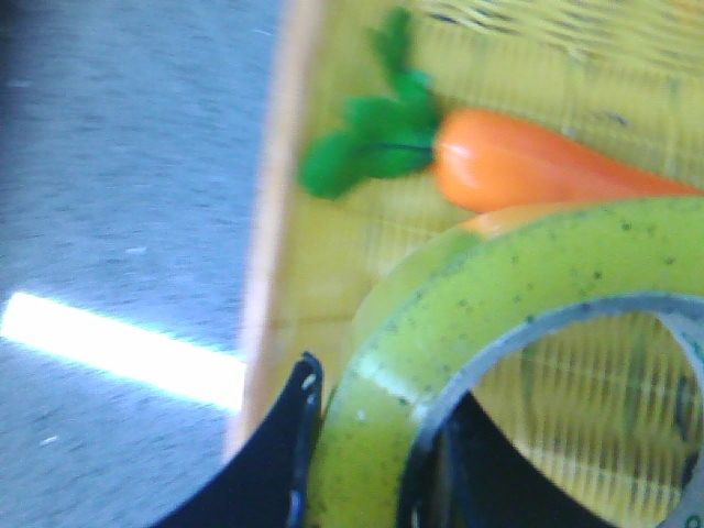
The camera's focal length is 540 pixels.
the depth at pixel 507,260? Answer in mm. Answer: Roughly 73 millimetres.
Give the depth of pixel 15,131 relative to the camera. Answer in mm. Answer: Roughly 267 millimetres.
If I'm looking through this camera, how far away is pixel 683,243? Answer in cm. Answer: Roughly 7.3 centimetres.
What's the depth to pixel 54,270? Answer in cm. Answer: Roughly 26.2 centimetres.
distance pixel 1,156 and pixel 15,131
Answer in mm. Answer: Roughly 14 millimetres.
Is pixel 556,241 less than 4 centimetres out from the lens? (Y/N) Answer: N.
